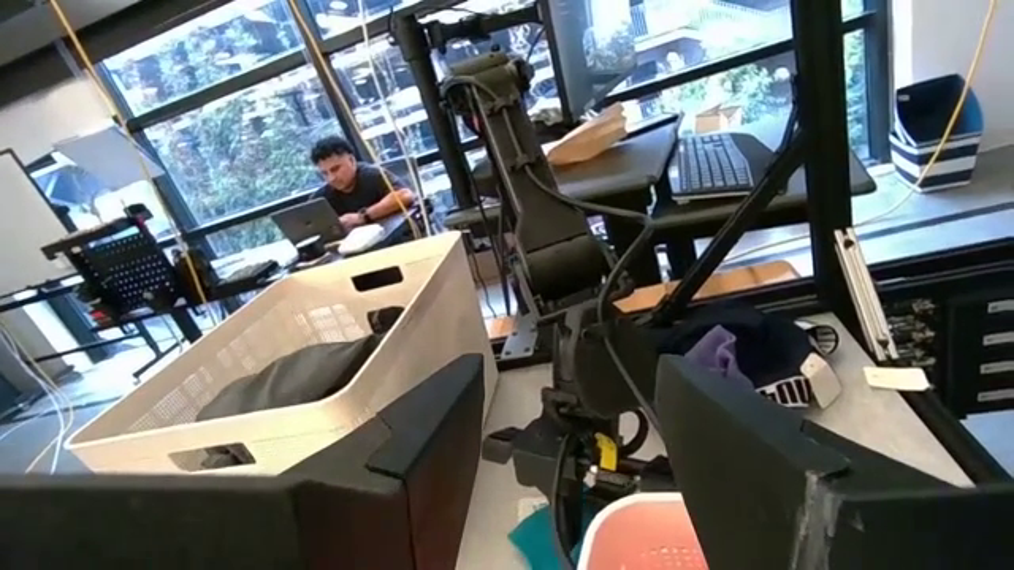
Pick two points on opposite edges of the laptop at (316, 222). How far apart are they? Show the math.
Physical size ≈ 26.5 cm
Endpoints: (283, 234), (336, 216)
Size in the image = √((336 - 283)² + (234 - 216)²) = 56 px
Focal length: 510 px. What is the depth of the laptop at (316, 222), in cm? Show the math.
Depth = focal length × physical size / size in the image = 510 × 26.5 / 56 = 241.3 cm
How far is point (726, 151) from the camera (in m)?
1.083
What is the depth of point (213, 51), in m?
3.304
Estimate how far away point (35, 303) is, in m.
3.682
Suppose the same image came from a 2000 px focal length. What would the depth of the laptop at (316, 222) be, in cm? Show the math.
Depth = focal length × physical size / size in the image = 2000 × 26.5 / 56 = 946.4 cm
